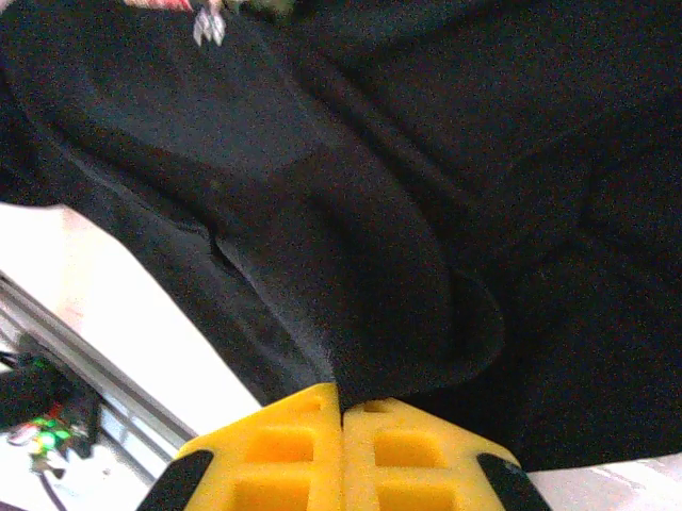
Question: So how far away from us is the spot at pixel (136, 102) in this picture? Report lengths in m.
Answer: 0.255 m

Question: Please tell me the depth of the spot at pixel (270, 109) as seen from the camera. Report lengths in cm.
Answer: 19.8 cm

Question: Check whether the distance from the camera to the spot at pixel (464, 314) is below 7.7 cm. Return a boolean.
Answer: false

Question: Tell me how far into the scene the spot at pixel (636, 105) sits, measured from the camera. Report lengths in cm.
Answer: 12.9 cm

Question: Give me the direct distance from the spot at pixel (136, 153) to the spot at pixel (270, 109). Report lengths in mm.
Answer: 125 mm

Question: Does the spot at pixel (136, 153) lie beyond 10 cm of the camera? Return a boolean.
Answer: true

